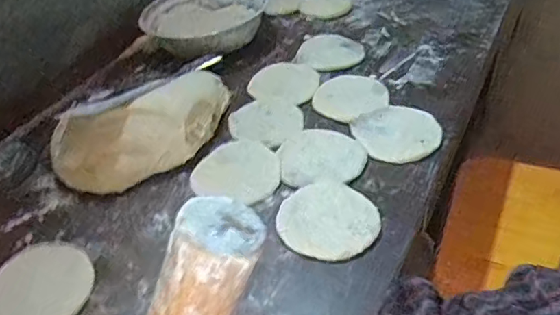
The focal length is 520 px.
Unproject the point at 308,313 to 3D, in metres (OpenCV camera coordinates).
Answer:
(0.027, 0.152, 0.507)

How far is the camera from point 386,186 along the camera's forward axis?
0.631 m

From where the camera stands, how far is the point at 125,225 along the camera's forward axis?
1.987ft

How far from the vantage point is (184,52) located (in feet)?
2.829

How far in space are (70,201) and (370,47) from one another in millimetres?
542

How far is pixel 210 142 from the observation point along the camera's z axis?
28.11 inches

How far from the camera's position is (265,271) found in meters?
0.543

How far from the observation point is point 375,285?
0.527m

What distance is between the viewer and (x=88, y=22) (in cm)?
87.9

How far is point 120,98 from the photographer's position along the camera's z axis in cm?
69.9

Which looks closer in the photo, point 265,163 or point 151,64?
point 265,163

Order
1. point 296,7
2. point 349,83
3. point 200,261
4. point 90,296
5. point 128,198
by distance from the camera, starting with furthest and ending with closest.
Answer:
point 296,7
point 349,83
point 128,198
point 90,296
point 200,261

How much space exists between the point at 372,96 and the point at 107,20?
490mm

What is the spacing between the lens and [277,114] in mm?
746

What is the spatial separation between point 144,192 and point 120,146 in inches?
2.61

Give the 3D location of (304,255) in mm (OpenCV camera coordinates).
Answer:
(26, 105, 552)

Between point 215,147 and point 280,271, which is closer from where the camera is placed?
point 280,271

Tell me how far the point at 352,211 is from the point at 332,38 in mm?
422

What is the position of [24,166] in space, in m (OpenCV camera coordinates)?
(-0.352, 0.013, 0.709)

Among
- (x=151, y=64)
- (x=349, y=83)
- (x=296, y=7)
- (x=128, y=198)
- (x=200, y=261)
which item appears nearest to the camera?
(x=200, y=261)

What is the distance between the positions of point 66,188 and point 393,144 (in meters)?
0.430

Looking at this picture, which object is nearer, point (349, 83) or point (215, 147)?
point (215, 147)

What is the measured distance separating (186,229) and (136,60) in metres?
0.791
